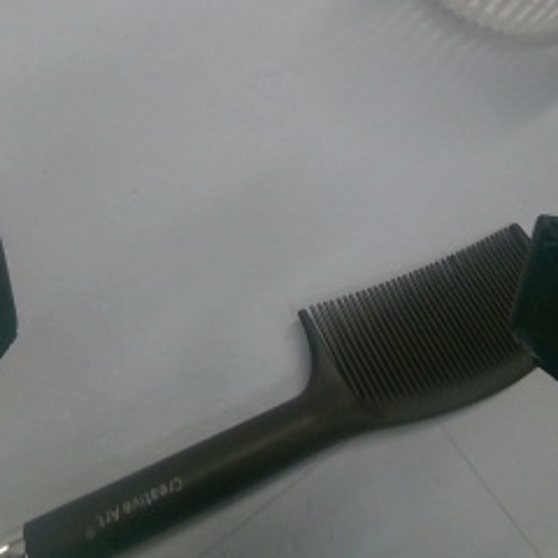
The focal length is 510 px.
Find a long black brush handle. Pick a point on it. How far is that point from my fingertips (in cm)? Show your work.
Where the fingertips would meet: at (252, 257), depth ≈ 10.8 cm
Long black brush handle: at (105, 521), depth ≈ 14.1 cm
Ahead = object depth − fingertip depth = 14.1 − 10.8 = 3.3 cm
Right of the fingertips ≈ -4.0 cm
Down from the fingertips ≈ 7.3 cm
Straight-line distance = √(ahead² + right² + down²) = √(3.3² + (-4.0)² + 7.3²) = 9.0 cm
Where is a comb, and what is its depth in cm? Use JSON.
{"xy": [417, 352], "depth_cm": 17.8}
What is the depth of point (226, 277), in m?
0.18
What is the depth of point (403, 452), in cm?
17.2
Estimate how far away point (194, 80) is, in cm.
20.8
